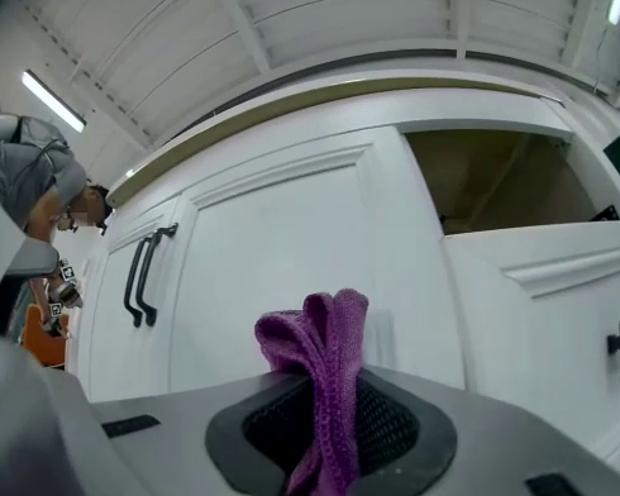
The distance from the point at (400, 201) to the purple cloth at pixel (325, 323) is 10 centimetres.
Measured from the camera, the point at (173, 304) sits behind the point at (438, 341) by 8 centimetres.
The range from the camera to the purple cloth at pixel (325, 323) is 9 centimetres.
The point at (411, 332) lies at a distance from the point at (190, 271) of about 20 centimetres.
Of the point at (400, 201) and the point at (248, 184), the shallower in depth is the point at (400, 201).
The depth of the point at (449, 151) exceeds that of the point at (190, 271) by 3 centimetres.
